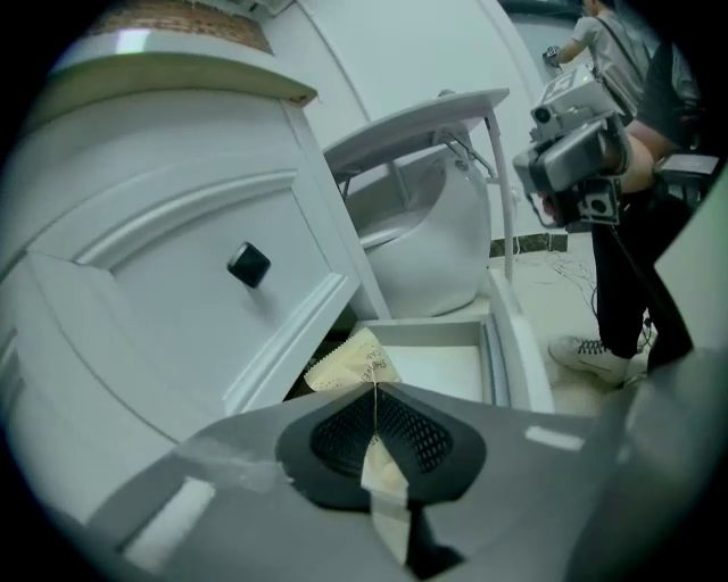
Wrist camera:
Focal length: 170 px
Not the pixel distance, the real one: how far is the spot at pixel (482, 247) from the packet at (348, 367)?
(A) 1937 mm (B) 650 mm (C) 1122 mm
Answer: B
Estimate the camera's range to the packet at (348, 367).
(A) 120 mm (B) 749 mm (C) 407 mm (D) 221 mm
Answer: A
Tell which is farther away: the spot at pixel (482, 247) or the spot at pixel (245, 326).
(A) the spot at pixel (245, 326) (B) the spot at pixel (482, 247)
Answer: B
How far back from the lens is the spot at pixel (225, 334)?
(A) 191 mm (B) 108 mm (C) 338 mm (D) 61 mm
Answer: B
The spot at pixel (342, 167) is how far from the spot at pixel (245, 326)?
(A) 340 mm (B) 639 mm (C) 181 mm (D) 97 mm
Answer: B
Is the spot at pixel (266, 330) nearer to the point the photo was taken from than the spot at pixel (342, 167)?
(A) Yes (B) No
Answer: A
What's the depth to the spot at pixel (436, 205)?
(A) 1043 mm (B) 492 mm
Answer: B
